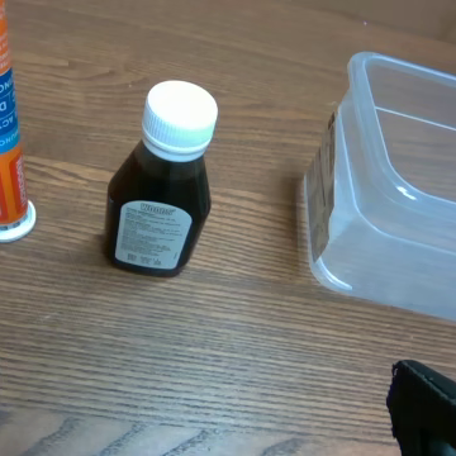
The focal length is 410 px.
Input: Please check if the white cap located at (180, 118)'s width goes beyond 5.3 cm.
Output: nope
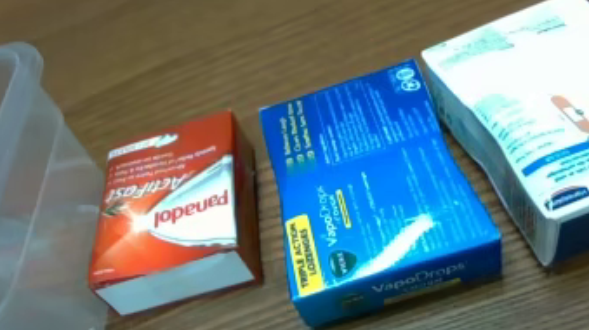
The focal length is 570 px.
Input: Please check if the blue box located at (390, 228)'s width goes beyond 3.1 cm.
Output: yep
